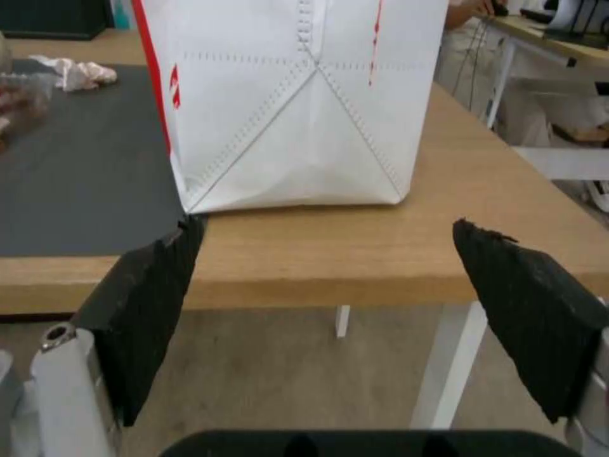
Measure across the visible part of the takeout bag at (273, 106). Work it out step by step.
True size ≈ 21.7 cm
Edges: (159, 106), (425, 106)
Size in the image = 425 - 159 = 266 px
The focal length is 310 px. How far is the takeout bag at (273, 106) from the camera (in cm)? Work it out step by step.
Distance from the camera = focal length × true size / size in the image = 310 × 21.7 / 266 = 25.3 cm
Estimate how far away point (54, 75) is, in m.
0.434
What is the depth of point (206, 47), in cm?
21.5
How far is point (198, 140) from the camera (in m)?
0.240
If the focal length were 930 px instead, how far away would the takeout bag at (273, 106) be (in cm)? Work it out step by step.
Distance from the camera = focal length × true size / size in the image = 930 × 21.7 / 266 = 75.9 cm
